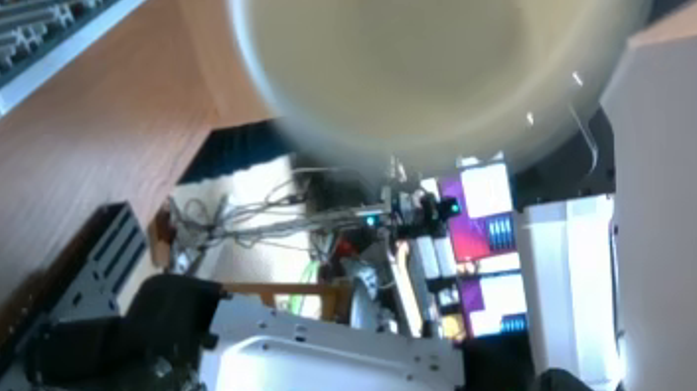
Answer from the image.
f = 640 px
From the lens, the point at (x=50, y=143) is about 60 centimetres away.
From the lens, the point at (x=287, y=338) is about 47 centimetres away.
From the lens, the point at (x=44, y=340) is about 50 centimetres away.
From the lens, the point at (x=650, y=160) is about 359 centimetres away.
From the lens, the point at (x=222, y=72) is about 98 centimetres away.
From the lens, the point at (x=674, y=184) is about 363 centimetres away.
